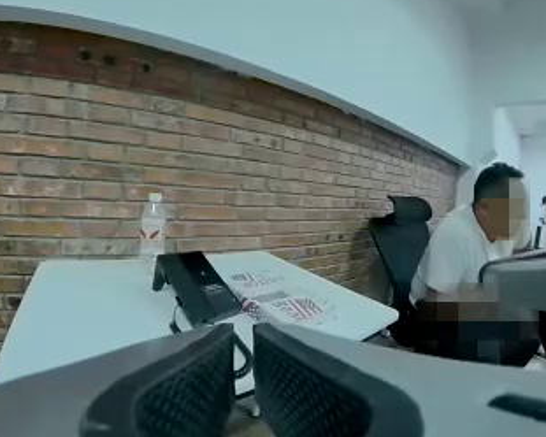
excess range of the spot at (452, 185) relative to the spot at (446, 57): 657 millimeters.
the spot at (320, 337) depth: 93 millimeters.
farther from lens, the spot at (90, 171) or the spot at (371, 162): The spot at (371, 162).
